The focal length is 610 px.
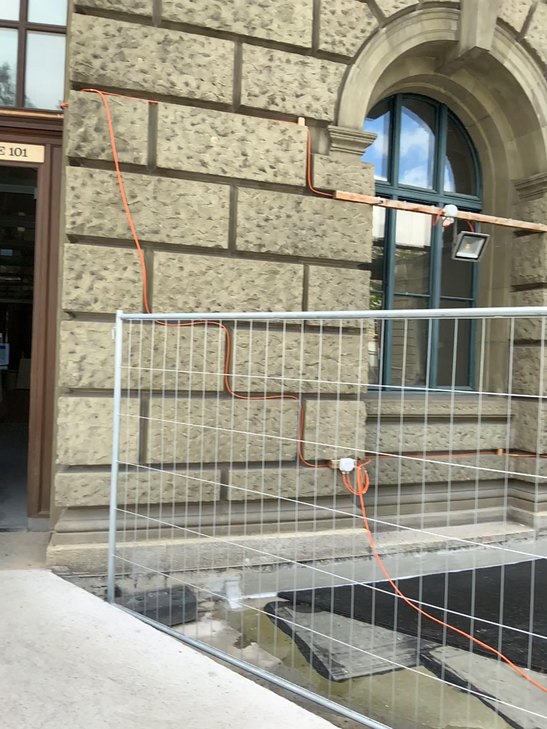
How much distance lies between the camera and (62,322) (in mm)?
4059

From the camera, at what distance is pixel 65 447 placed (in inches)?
159

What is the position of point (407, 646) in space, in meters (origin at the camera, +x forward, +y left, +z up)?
(3.67, -0.80, -1.72)

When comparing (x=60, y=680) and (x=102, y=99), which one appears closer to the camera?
(x=60, y=680)

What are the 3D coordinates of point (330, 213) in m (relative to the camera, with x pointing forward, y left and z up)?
(4.58, -0.42, 1.12)

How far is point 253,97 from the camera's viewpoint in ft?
14.4

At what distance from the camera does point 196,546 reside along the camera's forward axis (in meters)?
4.25

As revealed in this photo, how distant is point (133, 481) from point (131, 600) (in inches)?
29.8

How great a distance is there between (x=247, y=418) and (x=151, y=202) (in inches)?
65.1

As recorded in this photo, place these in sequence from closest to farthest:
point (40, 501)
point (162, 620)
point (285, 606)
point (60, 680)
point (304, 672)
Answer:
1. point (60, 680)
2. point (304, 672)
3. point (162, 620)
4. point (285, 606)
5. point (40, 501)

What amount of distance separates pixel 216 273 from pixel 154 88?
1.32m

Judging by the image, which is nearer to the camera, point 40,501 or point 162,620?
point 162,620

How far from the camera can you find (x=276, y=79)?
4.43 metres

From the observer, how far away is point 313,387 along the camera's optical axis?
4.55 meters

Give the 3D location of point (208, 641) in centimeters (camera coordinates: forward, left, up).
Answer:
(365, 40, -167)

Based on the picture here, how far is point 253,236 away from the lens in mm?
4387

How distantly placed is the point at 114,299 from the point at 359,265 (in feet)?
6.08

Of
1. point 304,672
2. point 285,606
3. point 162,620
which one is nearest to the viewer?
point 304,672

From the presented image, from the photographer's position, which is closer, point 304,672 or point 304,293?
point 304,672

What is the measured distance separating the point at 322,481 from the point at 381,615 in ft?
3.34

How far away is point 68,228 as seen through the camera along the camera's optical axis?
4.03m

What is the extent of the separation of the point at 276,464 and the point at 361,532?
87 cm

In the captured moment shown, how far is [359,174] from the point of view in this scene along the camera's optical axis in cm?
469
